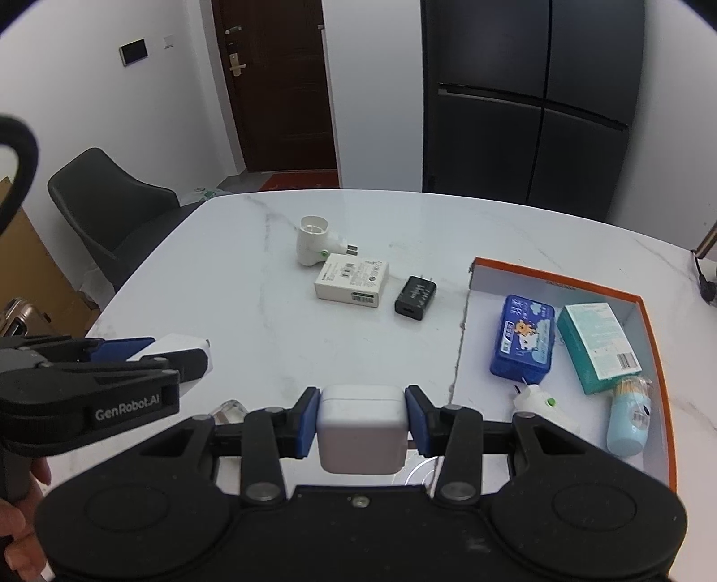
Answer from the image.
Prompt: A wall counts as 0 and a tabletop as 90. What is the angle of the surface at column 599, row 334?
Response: 89 deg.

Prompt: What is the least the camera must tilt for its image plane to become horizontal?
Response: 46 deg.

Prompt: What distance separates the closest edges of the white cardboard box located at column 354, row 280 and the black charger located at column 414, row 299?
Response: 1.8 centimetres.

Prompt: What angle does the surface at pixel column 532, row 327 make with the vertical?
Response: 88 deg.

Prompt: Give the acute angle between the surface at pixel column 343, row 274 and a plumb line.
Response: 89 deg.

